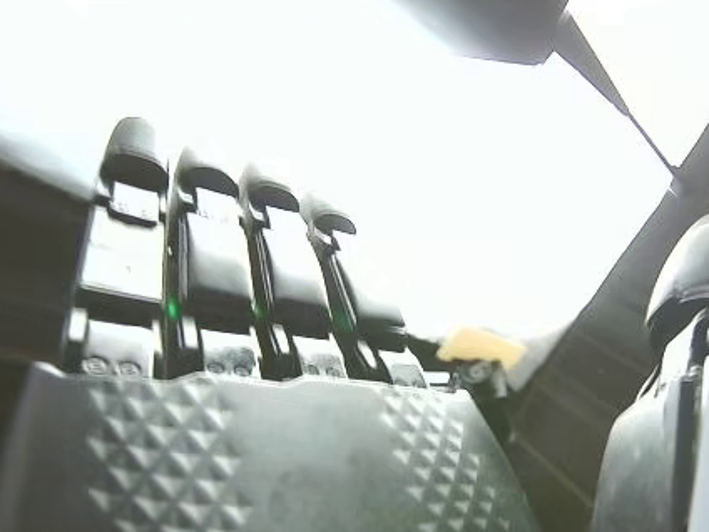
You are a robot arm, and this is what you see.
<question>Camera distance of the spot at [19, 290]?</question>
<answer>24.0 in</answer>
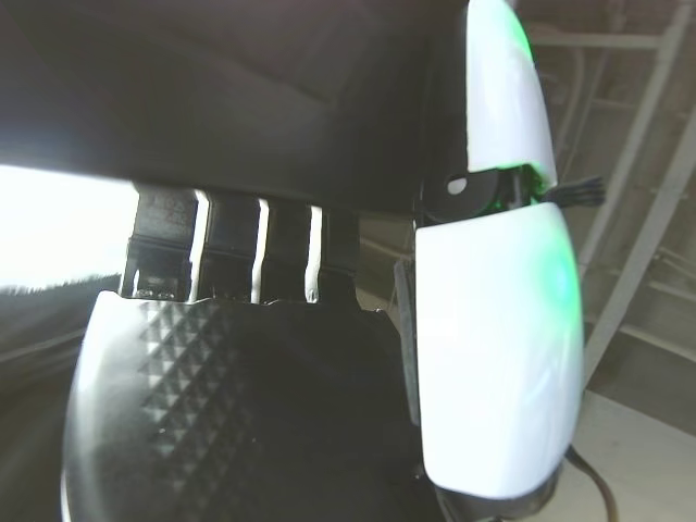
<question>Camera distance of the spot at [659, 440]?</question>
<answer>88.1 in</answer>
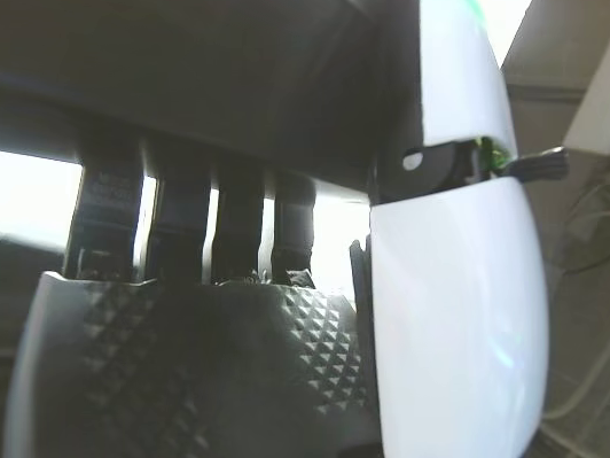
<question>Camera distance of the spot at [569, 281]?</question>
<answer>77.8 in</answer>
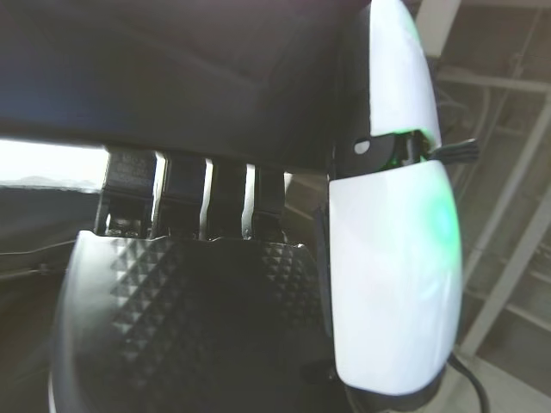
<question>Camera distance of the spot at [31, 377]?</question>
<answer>16.3 in</answer>
